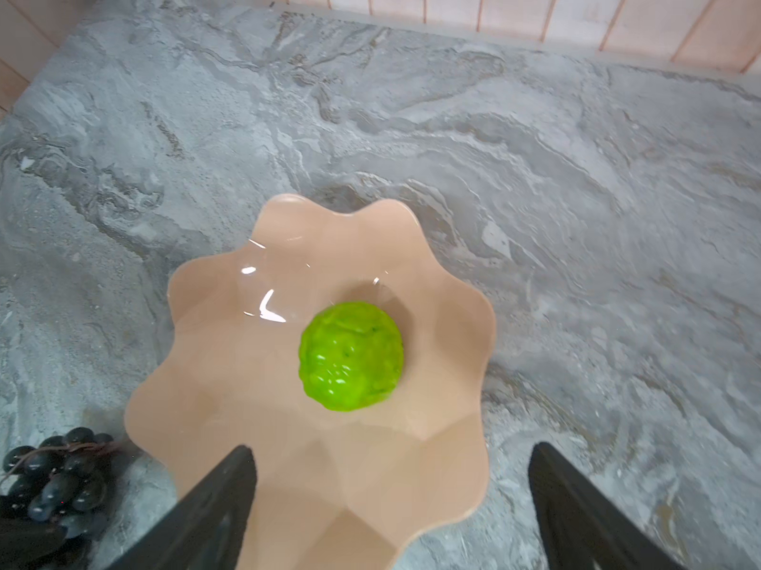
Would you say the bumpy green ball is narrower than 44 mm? No.
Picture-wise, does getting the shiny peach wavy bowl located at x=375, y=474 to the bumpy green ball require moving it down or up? Up.
